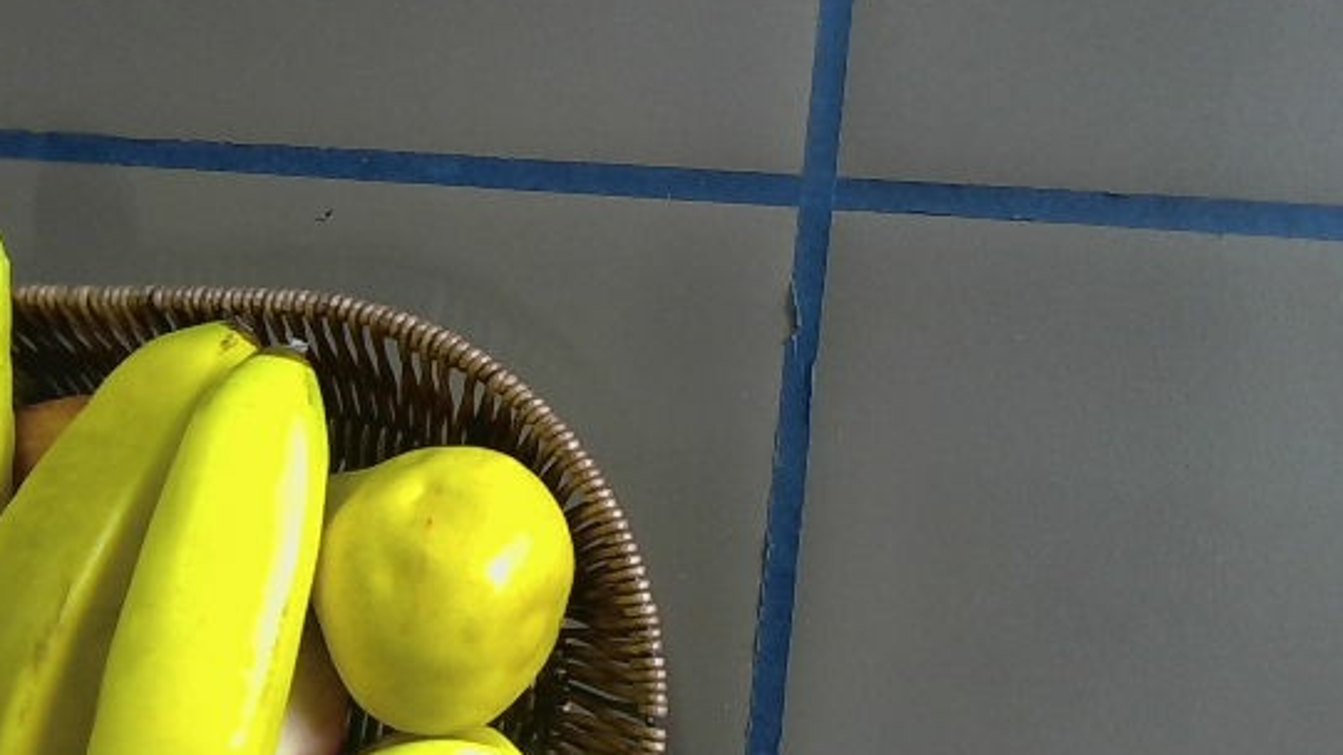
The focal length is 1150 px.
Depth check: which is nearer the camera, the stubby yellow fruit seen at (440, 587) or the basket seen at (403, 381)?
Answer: The stubby yellow fruit.
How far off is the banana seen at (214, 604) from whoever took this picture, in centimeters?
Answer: 26.5 centimeters.
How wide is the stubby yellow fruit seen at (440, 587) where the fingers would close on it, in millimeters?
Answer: 63 millimeters.
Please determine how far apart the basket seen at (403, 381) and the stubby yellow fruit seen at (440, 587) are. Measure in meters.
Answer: 0.085 meters.
